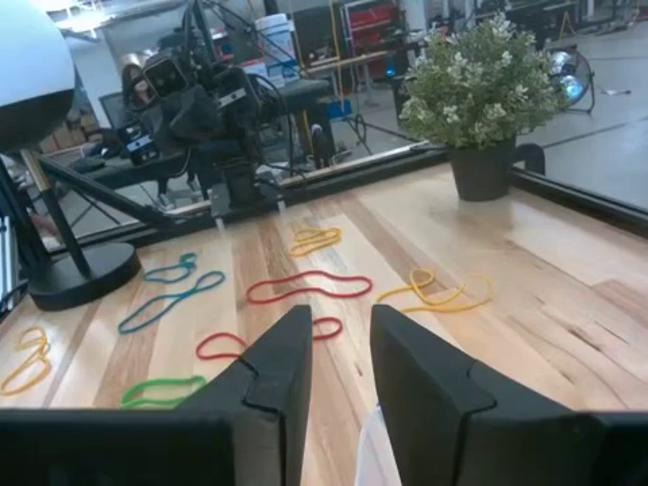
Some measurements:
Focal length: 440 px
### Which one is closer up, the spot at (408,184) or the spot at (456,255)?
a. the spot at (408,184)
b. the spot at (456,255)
b

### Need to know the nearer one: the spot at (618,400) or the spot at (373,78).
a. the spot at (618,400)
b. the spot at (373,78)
a

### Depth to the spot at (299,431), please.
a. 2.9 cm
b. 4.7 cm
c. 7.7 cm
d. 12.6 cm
c

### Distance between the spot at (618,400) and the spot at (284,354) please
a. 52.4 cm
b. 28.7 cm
b

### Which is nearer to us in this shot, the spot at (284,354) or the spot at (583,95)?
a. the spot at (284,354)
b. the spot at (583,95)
a

